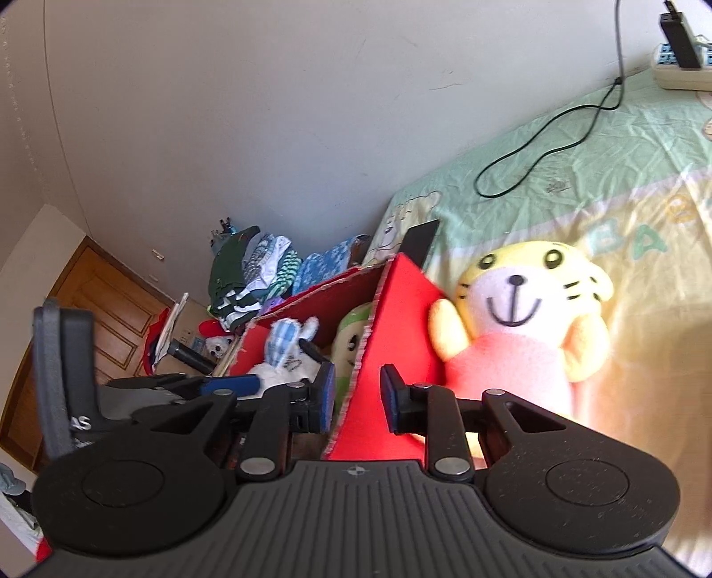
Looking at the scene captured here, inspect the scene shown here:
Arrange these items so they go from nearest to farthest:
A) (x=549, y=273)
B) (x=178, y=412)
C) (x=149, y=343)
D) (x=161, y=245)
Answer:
(x=178, y=412), (x=549, y=273), (x=149, y=343), (x=161, y=245)

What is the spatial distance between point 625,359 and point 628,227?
12.7 centimetres

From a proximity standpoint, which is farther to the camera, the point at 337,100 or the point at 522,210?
the point at 337,100

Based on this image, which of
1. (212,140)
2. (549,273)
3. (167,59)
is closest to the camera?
(549,273)

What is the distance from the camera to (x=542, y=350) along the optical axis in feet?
0.612

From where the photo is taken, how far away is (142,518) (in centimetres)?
3.5

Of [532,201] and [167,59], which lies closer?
[532,201]

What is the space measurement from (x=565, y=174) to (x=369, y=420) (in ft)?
1.152

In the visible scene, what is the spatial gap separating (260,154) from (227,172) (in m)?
0.164

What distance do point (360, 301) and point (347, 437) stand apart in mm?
153

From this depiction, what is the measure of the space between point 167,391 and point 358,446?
0.421 ft

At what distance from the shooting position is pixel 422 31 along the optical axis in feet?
1.288

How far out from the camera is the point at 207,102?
64.9 centimetres

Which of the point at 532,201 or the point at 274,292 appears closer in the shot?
the point at 532,201

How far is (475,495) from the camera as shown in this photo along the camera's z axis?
47mm

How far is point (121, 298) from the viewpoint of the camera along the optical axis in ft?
7.198

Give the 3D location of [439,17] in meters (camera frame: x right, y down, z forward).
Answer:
(0.122, -0.406, 0.361)

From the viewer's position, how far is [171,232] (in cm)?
133.2

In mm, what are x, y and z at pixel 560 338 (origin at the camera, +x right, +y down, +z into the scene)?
(131, 32, 186)

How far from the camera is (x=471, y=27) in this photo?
0.357m

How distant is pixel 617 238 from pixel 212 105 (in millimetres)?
822

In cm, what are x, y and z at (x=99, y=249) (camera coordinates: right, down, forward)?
(-214.0, -32.4, 211.5)

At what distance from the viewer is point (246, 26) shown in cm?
45.4
